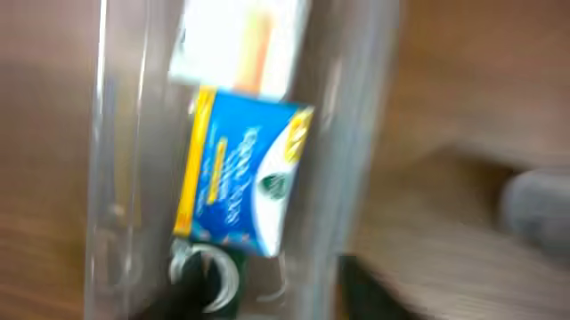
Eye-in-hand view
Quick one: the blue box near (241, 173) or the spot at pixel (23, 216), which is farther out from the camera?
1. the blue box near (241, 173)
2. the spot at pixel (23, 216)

2. the spot at pixel (23, 216)

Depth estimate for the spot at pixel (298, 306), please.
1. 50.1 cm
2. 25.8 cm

2. 25.8 cm

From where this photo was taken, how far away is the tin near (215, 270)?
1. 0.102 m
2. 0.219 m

2. 0.219 m

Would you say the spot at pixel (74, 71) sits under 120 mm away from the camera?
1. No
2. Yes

1. No

